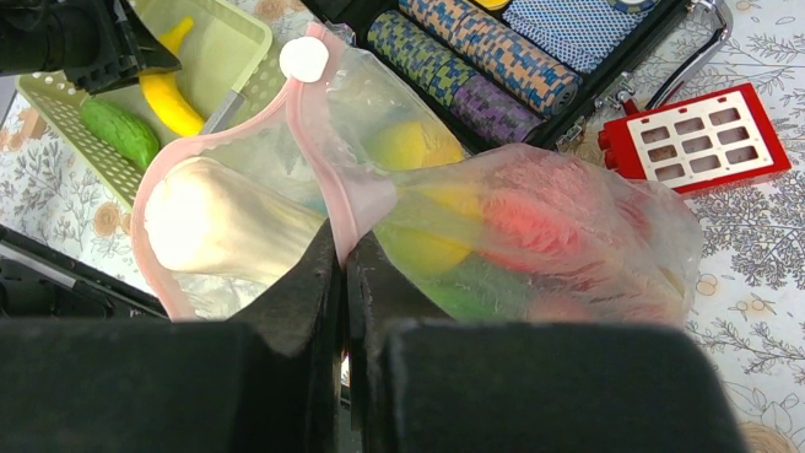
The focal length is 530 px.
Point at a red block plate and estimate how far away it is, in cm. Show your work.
Pixel: (697, 140)
Endpoints: (682, 103), (705, 189)
Size in the image = √((705 − 682)² + (189 − 103)²) = 89 px
Physical size ≈ 6.2 cm
Distance = focal length × physical size / size in the image = 530 × 6.2 / 89 = 36.9 cm
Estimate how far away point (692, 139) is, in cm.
36.2
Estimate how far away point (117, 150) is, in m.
0.58
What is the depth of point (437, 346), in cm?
3.4
